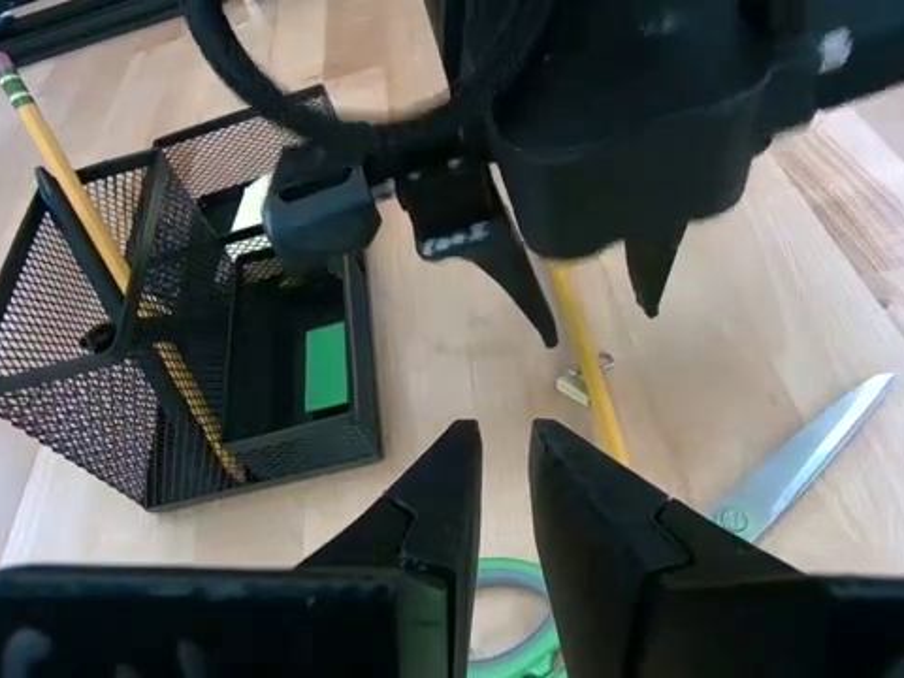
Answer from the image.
* **the upright pencil near column 59, row 172 or the green-handled scissors near column 801, row 462 nearest fingertips:** The green-handled scissors.
* **the small green block near column 324, row 368 left/right of gripper:** Left.
* **the small green block near column 324, row 368 depth:** 26.6 cm.
